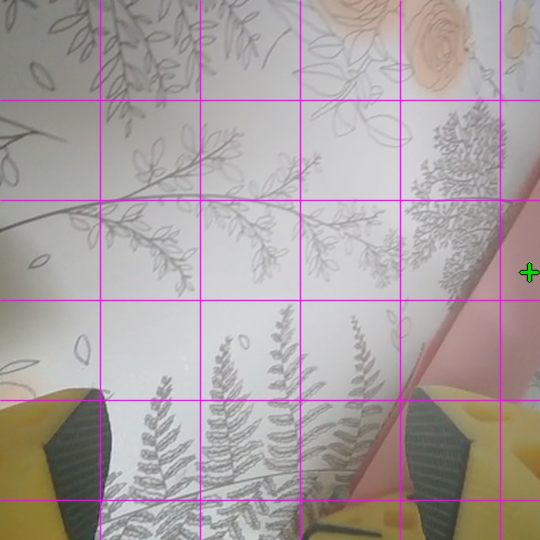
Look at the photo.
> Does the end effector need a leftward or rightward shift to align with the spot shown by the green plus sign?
right
